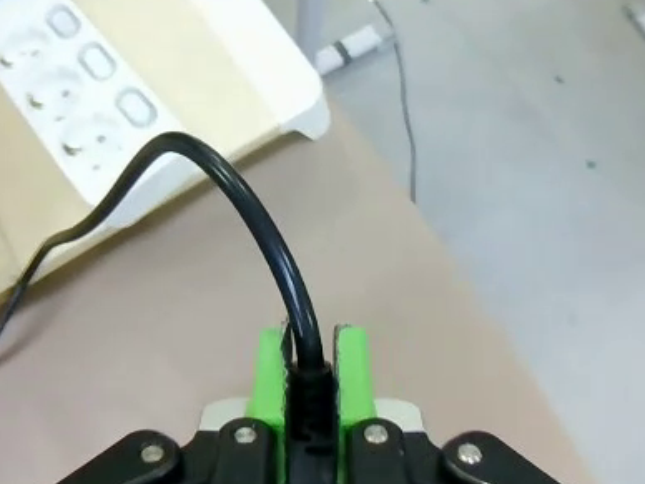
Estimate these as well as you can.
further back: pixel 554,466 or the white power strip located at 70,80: Pixel 554,466.
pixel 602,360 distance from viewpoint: 1.30 m.
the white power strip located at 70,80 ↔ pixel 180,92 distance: 0.07 m.
